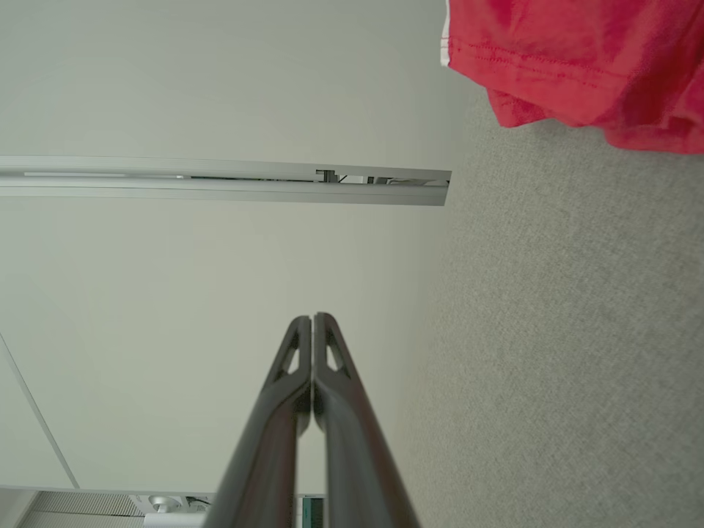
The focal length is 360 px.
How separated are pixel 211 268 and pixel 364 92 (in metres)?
0.458

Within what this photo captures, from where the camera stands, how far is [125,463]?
897mm

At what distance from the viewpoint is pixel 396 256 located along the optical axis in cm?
77.7

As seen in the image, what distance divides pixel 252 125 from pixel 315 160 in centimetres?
13.2

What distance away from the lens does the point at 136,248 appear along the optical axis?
2.342 feet

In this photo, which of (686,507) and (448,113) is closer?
(686,507)

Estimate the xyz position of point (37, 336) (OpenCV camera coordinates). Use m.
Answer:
(-0.735, 0.166, 0.745)

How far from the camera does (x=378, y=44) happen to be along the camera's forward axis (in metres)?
0.635

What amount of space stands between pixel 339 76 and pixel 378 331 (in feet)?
1.714

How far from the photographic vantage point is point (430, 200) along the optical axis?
74.3 cm

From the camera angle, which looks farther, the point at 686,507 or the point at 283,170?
the point at 283,170

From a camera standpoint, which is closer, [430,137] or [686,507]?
[686,507]

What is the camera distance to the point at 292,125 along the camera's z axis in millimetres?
676

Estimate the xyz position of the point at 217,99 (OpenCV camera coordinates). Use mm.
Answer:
(-243, -297, 649)

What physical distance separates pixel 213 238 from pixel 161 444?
607 millimetres

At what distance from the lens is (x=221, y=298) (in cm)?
77.8

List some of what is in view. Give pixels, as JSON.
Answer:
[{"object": "red garment", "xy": [603, 66]}]

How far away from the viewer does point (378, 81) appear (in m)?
0.657
